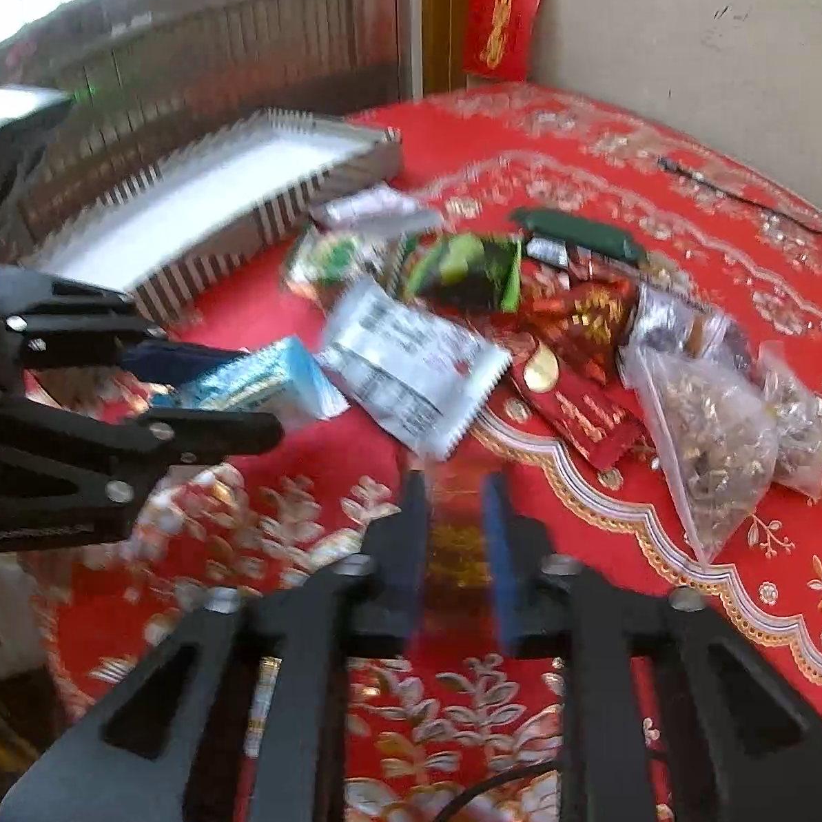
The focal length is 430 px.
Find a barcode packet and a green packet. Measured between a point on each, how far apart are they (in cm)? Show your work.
Barcode packet: pixel (421, 373), depth ≈ 17.7 cm
Green packet: pixel (466, 271), depth ≈ 20.5 cm
Gap in the image plane ≈ 5.5 cm
Depth gap = 20.5 - 17.7 = 2.8 cm
Distance = sqrt(gap in the image plane^2 + depth gap^2) = sqrt(5.5^2 + 2.8^2) = 6.2 cm
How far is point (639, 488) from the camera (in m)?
0.167
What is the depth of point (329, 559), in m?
0.147
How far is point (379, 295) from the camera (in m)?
0.197
